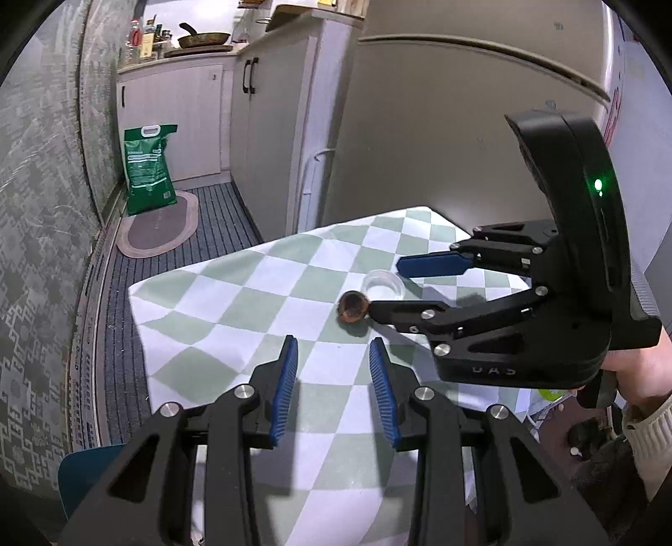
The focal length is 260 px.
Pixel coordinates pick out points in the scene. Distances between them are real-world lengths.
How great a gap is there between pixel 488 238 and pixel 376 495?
176mm

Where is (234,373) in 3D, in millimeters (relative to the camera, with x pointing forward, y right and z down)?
(123, -52, 50)

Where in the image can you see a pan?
(203, 38)

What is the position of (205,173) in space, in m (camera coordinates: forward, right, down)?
(1.165, -0.676, -0.555)

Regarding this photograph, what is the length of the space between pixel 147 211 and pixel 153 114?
477mm

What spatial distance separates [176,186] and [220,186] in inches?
9.74

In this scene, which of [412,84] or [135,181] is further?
[135,181]

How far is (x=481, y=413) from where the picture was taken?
65mm

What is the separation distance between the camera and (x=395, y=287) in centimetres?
18.8

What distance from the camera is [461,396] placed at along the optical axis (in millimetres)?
124

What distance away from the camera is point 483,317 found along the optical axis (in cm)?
10.5

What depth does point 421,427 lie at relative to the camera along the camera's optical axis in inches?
2.54

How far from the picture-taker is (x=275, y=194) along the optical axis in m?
0.627

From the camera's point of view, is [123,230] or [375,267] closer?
[375,267]

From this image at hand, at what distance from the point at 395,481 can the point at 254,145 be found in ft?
2.869

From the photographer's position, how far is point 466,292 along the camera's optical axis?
0.194 m

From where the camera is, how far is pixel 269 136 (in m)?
0.587

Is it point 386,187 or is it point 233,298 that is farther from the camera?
point 386,187
